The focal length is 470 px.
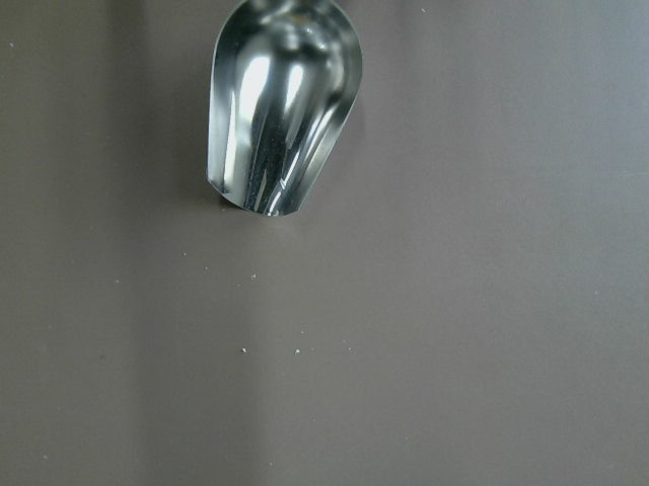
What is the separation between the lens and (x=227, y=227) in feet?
1.126

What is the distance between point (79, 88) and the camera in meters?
0.341

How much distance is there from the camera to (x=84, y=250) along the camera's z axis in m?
0.346

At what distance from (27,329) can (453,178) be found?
334 millimetres

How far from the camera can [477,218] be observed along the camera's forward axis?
1.111 feet

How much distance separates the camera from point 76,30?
1.115ft

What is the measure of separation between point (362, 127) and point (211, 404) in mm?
233

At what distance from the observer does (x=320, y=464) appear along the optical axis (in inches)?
13.72

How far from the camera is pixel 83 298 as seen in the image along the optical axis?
0.348 m

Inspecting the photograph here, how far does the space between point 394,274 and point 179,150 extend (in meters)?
0.181

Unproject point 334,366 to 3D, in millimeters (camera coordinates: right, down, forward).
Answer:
(6, 92, 346)

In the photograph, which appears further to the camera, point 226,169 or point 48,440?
point 48,440

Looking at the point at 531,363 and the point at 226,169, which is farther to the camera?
the point at 531,363

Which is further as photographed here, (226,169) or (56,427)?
(56,427)

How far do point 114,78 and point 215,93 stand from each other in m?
0.091

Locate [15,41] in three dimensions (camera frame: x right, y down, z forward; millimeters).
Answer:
(-227, -147, 341)

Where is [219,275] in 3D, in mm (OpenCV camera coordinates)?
(-78, 25, 345)

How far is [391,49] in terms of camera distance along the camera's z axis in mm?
336

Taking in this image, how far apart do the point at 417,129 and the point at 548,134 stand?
0.093 meters

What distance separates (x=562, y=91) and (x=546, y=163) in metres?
0.052

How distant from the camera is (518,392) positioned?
1.126ft
